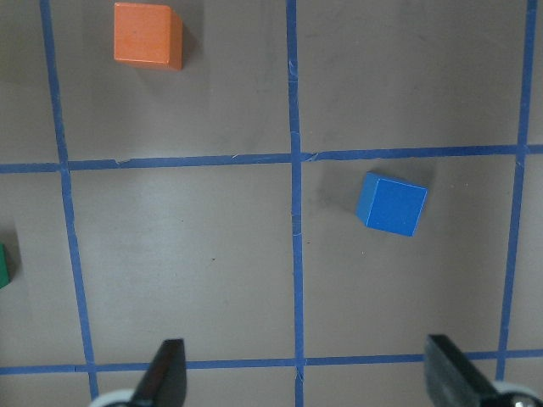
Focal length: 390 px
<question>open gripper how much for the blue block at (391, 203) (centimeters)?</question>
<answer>6.3 cm</answer>
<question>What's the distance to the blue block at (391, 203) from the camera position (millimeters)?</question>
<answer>374 mm</answer>
